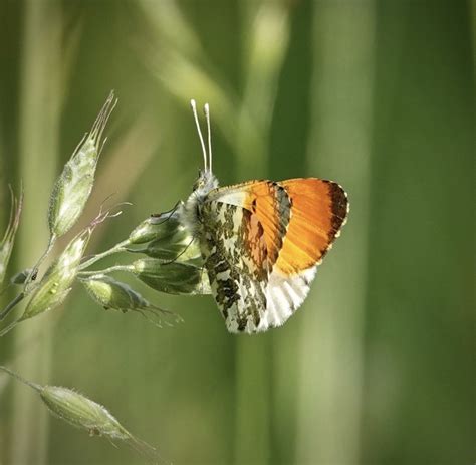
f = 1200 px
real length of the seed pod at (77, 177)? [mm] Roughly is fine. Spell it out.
twenty-one millimetres

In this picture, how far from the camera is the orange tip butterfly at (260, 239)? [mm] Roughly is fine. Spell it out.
one hundred seventy-seven millimetres

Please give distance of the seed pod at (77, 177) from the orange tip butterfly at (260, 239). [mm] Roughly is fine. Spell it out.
thirty millimetres

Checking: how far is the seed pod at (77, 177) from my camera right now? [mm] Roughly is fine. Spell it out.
one hundred sixty-four millimetres

